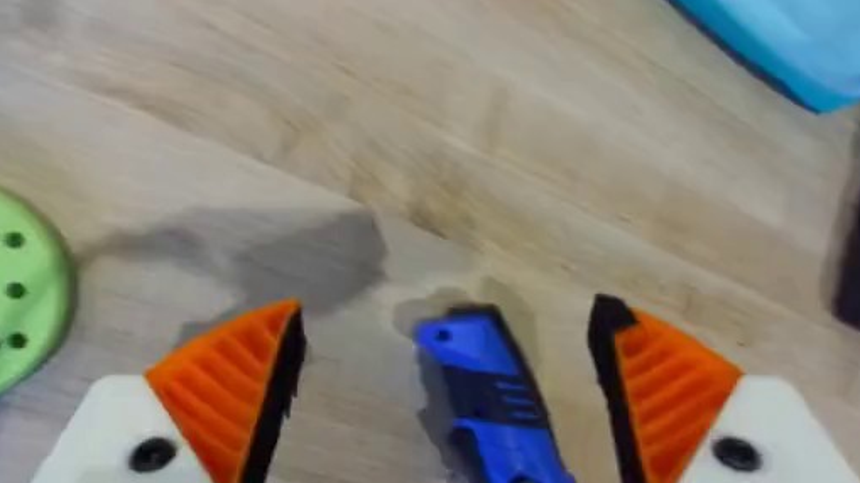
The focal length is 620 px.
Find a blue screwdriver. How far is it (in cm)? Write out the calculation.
Pixel: (502, 461)
Endpoints: (467, 479), (556, 446)
Apparent size = √((556 − 467)² + (479 − 446)²) = 95 px
Physical size ≈ 4.6 cm
Depth = focal length × physical size / apparent size = 620 × 4.6 / 95 = 30.0 cm
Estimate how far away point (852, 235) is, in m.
0.44
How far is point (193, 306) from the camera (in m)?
0.27
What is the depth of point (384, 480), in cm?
31.0
